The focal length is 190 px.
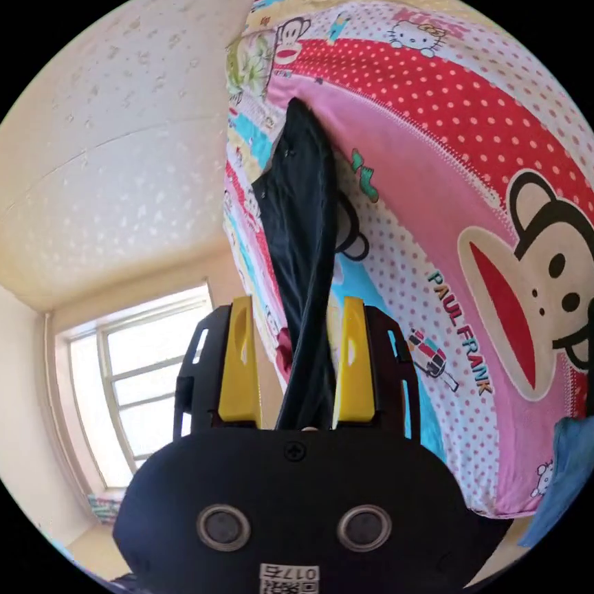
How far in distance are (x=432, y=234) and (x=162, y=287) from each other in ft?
6.386

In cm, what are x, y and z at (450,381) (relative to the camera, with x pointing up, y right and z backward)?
(-10.8, 20.0, -19.0)

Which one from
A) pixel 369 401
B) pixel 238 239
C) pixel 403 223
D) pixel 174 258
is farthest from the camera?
pixel 174 258

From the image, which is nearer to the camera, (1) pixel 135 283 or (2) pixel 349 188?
(2) pixel 349 188

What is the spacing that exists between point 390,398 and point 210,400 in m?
0.067

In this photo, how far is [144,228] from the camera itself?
109.6 centimetres

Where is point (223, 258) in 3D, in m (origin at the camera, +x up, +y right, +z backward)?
(0.378, -0.713, -1.771)

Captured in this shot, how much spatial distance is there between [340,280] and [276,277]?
248mm

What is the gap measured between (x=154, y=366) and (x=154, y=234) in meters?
1.148

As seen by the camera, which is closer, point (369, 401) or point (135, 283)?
point (369, 401)

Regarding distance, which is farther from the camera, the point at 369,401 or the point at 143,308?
the point at 143,308

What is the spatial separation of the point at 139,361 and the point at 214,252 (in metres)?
1.277

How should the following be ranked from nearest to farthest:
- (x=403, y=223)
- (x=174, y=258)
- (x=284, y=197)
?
(x=403, y=223), (x=284, y=197), (x=174, y=258)

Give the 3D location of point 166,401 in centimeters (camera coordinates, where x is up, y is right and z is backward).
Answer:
(-93.0, -117.6, -135.4)

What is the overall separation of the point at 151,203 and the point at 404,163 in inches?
54.65

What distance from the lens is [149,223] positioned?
3.554 feet

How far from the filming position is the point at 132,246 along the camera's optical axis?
116.3 centimetres

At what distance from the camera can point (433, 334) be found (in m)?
0.211

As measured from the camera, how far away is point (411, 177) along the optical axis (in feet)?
0.573

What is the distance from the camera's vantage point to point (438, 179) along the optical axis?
0.483ft

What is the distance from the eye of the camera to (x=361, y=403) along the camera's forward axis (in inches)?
2.43

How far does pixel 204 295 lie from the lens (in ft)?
5.683

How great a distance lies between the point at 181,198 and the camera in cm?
104.8
